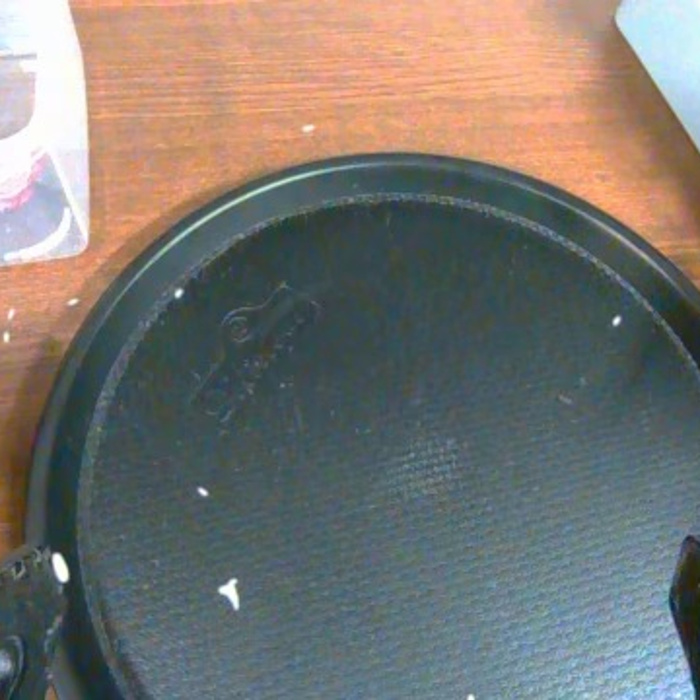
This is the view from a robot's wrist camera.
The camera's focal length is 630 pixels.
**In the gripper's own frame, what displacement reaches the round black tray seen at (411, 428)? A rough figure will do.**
Right by 2 centimeters, then down by 11 centimeters, then forward by 20 centimeters

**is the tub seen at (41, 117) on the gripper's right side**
No

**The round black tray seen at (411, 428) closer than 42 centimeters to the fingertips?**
Yes

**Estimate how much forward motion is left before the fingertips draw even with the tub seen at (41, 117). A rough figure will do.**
About 20 centimeters

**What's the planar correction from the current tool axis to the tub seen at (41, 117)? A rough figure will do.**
Left by 14 centimeters, then up by 4 centimeters

